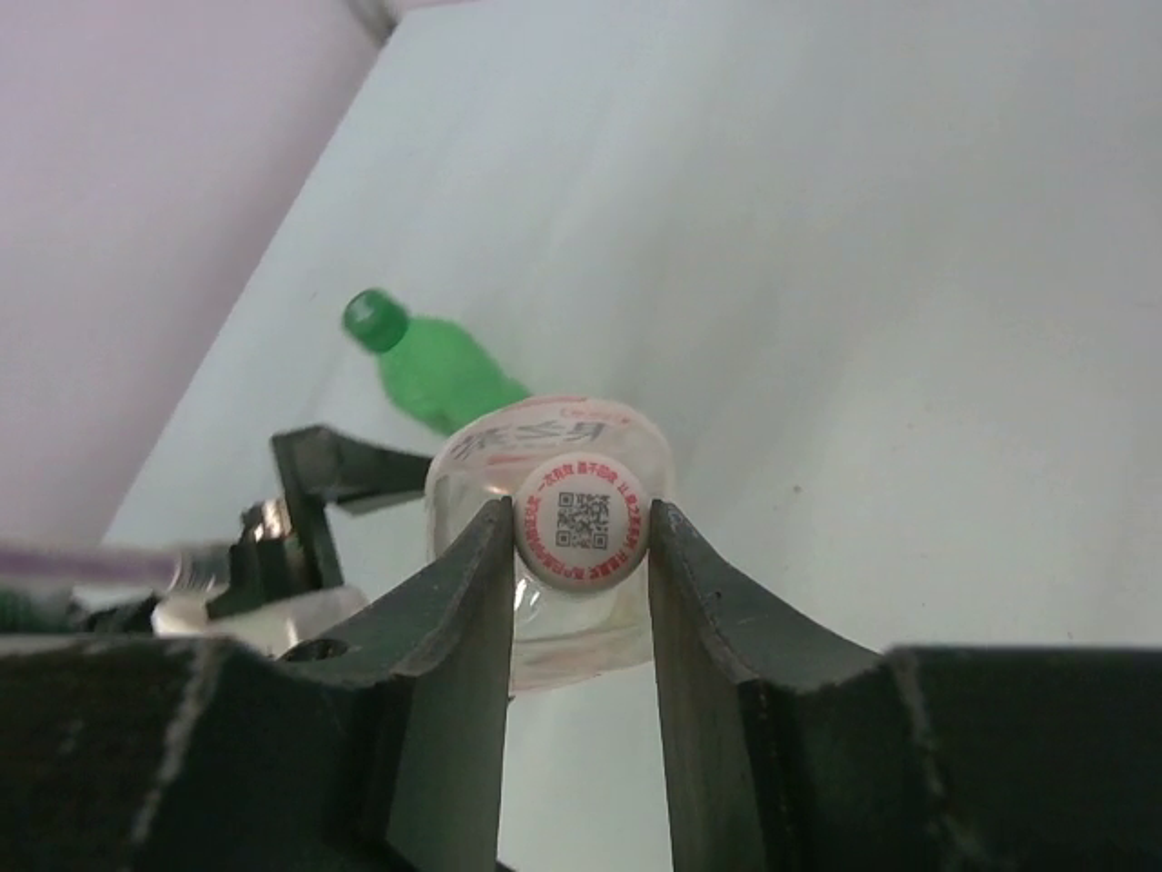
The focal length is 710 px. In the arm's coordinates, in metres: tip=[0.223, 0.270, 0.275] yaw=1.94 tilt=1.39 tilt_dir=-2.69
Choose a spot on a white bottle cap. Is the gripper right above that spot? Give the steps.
White bottle cap: at (583, 507)
Where the gripper would land: (583, 520)
Offset right in the image ≈ 0.001 m
Offset up in the image ≈ 0.002 m
Image right, in the arm's axes = (cos(yaw), sin(yaw)) = (cos(1.94), sin(1.94)) = (-0.361, 0.933)
Image up, in the arm's axes = (-sin(yaw), cos(yaw)) = (-0.933, -0.361)
Move = offset right * image right + offset up * image up = 0.001 * (-0.361, 0.933) + 0.002 * (-0.933, -0.361) = (-0.002, 0.000) m
Target = tip + move = (0.223, 0.270) + (-0.002, 0.000) = (0.221, 0.270) m
Distance to move = sqrt((-0.002)^2 + 0.000^2) = 0.002 m
Lined up (within 0.02 m)? 0.002 < 0.02, so yes
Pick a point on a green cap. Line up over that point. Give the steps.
Green cap: at (373, 317)
Where the gripper would land: (583, 520)
Offset right in the image ≈ -0.163 m
Offset up in the image ≈ 0.169 m
Image right, in the arm's axes = (cos(yaw), sin(yaw)) = (cos(1.94), sin(1.94)) = (-0.361, 0.933)
Image up, in the arm's axes = (-sin(yaw), cos(yaw)) = (-0.933, -0.361)
Move = offset right * image right + offset up * image up = -0.163 * (-0.361, 0.933) + 0.169 * (-0.933, -0.361) = (-0.099, -0.213) m
Target = tip + move = (0.223, 0.270) + (-0.099, -0.213) = (0.124, 0.057) m
Distance to move = sqrt((-0.099)^2 + (-0.213)^2) = 0.235 m
Lined up to begin with (within 0.02 m)? 0.235 >= 0.02, so no
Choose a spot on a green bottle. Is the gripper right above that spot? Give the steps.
Green bottle: at (438, 373)
Where the gripper would land: (583, 520)
Offset right in the image ≈ -0.155 m
Offset up in the image ≈ 0.162 m
Image right, in the arm's axes = (cos(yaw), sin(yaw)) = (cos(1.94), sin(1.94)) = (-0.361, 0.933)
Image up, in the arm's axes = (-sin(yaw), cos(yaw)) = (-0.933, -0.361)
Move = offset right * image right + offset up * image up = -0.155 * (-0.361, 0.933) + 0.162 * (-0.933, -0.361) = (-0.095, -0.203) m
Target = tip + move = (0.223, 0.270) + (-0.095, -0.203) = (0.128, 0.067) m
Distance to move = sqrt((-0.095)^2 + (-0.203)^2) = 0.224 m
Lined up (within 0.02 m)? 0.224 >= 0.02, so no
